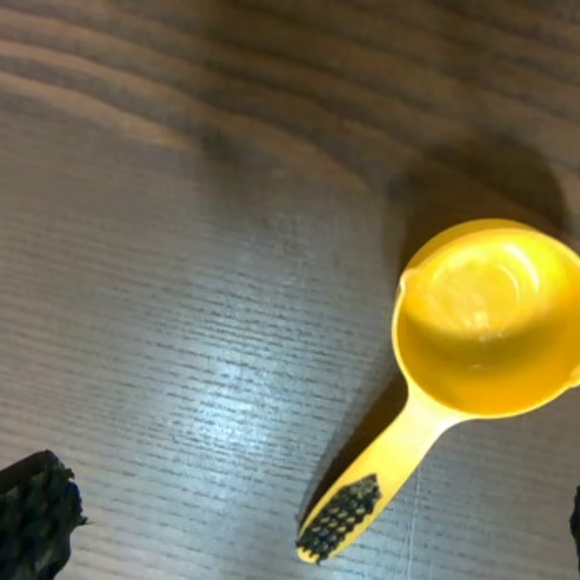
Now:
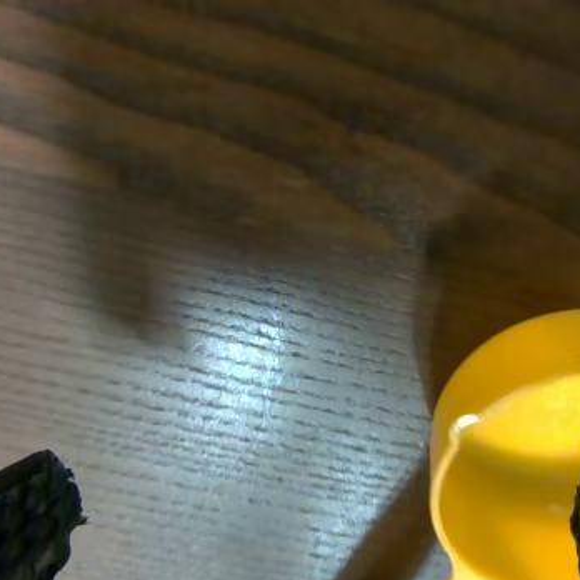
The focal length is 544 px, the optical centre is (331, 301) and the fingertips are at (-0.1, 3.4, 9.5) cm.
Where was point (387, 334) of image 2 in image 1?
[365, 249]
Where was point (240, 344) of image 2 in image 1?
[270, 256]
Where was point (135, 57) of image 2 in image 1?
[217, 76]
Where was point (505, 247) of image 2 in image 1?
[438, 192]
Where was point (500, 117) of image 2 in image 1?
[429, 111]
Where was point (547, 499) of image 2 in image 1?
[469, 361]
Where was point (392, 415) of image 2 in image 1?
[369, 307]
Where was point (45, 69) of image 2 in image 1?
[164, 82]
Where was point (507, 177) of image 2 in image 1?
[436, 147]
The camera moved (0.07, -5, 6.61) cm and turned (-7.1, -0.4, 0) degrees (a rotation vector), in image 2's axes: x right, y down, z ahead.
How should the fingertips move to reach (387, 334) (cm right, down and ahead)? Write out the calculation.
Match in image 1: (365, 249)
Lens distortion: small
Without the rotation = (365, 249) rotated by (7.1, 0.4, 0) degrees = (370, 180)
Disparity in y = 180 - 334 = -154 px
Pixels from centre = 180 - 301 = -121 px
Depth = (focal length * move down - pixels from centre * move ahead) / disparity = (544 * (-5) - (-121) * 6.61) / (-154) = (-2720 - (-799.81)) / (-154) = -1920.19 / (-154) = 12.5 cm
Right of the camera = (x - centre x) * depth / focal length = (387 - 331) * 12.5 / 544 = 1.3 cm
Down from the camera = (y - centre y) * depth / focal length = (334 - 301) * 12.5 / 544 = 0.8 cm
Offset = (right, down, depth) - fingertips = (1.3, 0.8, 12.5) - (-0.1, 3.4, 9.5) = (1.4, -2.6, 3.0) cm
If I closed now, would that point be between the fingertips? no
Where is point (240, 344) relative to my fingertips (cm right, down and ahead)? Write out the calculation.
Match in image 1: (270, 256)
Lens distortion: small
Without the rotation = (270, 256) rotated by (7.1, 0.4, 0) degrees = (273, 187)
Disparity in y = 187 - 344 = -157 px
Pixels from centre = 187 - 301 = -114 px
Depth = (focal length * move down - pixels from centre * move ahead) / disparity = (544 * (-5) - (-114) * 6.61) / (-157) = (-2720 - (-753.54)) / (-157) = -1966.46 / (-157) = 12.5 cm
Right of the camera = (x - centre x) * depth / focal length = (240 - 331) * 12.5 / 544 = -2.1 cm
Down from the camera = (y - centre y) * depth / focal length = (344 - 301) * 12.5 / 544 = 1.0 cm
Offset = (right, down, depth) - fingertips = (-2.1, 1.0, 12.5) - (-0.1, 3.4, 9.5) = (-2.0, -2.4, 3.0) cm
If I closed now, would that point be between the fingertips? no
